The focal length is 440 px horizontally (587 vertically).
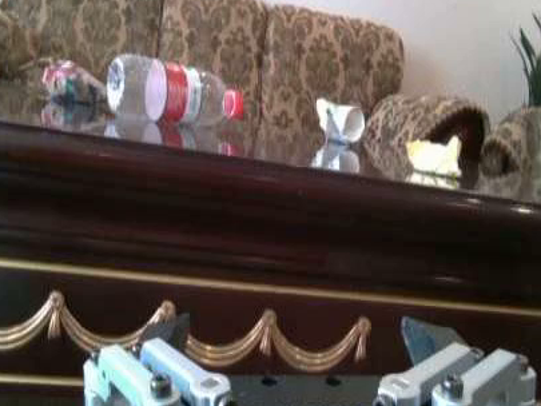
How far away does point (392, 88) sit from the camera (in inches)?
92.59

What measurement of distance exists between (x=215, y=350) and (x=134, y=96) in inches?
11.28

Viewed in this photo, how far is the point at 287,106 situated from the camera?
7.369 feet

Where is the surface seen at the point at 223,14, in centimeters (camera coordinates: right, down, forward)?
(-24.0, -73.8, 222.6)

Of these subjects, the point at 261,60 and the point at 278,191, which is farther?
the point at 261,60

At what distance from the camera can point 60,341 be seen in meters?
0.45

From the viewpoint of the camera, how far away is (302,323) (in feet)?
1.63

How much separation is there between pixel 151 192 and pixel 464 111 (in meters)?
1.64

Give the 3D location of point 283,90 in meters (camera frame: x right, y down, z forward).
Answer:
(0.072, -0.443, 2.244)

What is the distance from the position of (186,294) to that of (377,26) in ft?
7.09

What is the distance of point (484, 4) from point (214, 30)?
174.8 centimetres

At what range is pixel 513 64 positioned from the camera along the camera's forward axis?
9.187 ft

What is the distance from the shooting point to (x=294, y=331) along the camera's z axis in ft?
1.63

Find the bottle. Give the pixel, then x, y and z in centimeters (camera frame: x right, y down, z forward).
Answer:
(172,91), at (-13.9, -12.1, 61.8)

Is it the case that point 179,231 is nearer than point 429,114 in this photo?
Yes

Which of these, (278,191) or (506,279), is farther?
(506,279)

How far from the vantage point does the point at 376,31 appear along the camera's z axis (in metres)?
2.34

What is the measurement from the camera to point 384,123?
2117mm
